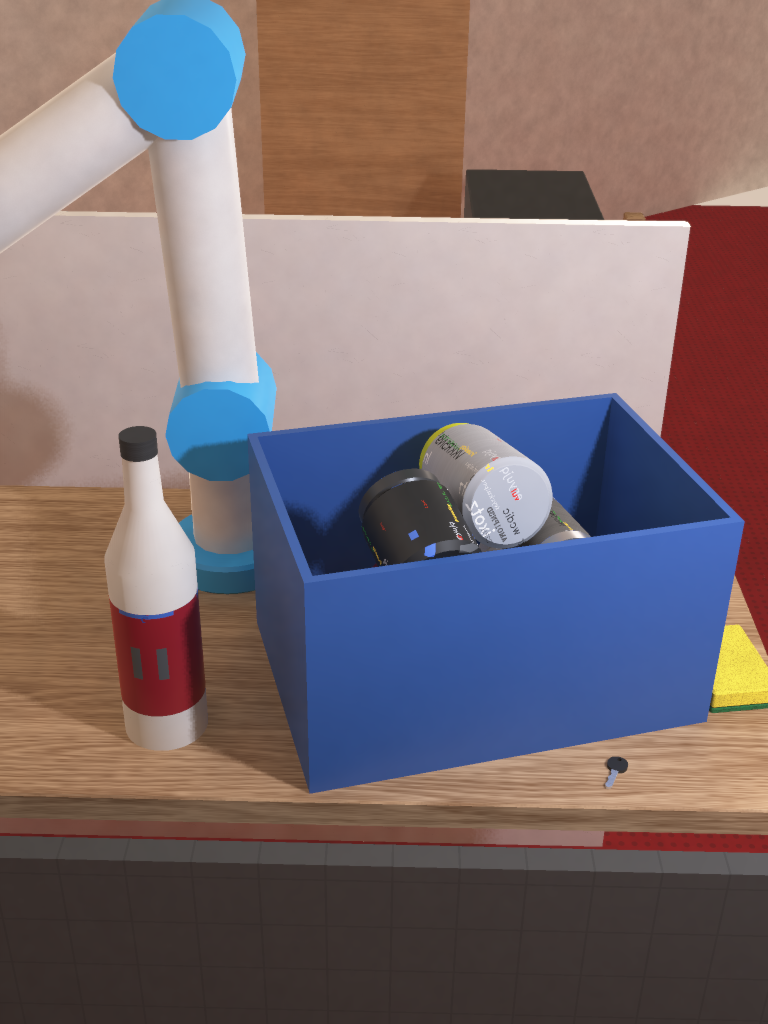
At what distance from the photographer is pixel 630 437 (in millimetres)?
1217

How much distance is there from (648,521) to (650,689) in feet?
0.578

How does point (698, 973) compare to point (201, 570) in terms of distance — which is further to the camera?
point (201, 570)

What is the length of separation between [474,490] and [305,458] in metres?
0.208

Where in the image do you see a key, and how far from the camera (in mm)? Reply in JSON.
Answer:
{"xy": [615, 769], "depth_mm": 1091}

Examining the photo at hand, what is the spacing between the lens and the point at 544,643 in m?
1.051

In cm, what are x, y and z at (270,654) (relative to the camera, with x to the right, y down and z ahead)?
(-11.1, 14.0, 120.7)

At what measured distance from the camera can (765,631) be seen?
283.3cm

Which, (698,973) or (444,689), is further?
(444,689)

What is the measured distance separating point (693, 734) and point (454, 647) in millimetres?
270

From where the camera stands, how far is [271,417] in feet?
4.140

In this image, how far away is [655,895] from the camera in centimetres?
84.0

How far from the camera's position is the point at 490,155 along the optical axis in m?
4.826

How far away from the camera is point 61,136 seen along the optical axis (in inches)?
42.29

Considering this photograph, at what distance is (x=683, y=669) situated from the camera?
1111mm

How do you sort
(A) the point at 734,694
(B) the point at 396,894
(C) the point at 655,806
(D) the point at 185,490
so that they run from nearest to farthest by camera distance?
(B) the point at 396,894 → (C) the point at 655,806 → (A) the point at 734,694 → (D) the point at 185,490

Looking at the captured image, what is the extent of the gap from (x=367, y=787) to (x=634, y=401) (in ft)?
2.980

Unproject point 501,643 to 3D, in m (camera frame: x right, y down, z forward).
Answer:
(0.099, 0.111, 1.038)
